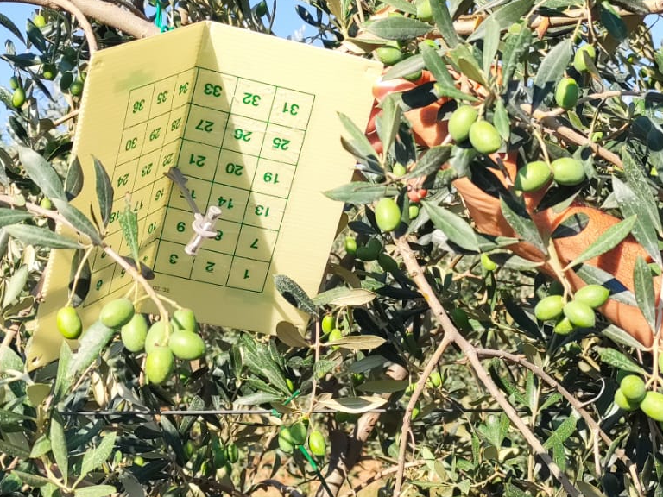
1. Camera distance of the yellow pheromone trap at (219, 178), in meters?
Looks like 0.647 m.
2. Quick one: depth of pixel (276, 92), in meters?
0.641 m.
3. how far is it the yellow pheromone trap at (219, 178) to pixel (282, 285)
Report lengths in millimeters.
Around 64 mm, point to point.
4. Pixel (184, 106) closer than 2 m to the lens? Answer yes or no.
yes
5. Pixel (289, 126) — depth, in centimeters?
64.6 cm.
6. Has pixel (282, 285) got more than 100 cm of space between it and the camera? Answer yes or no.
no
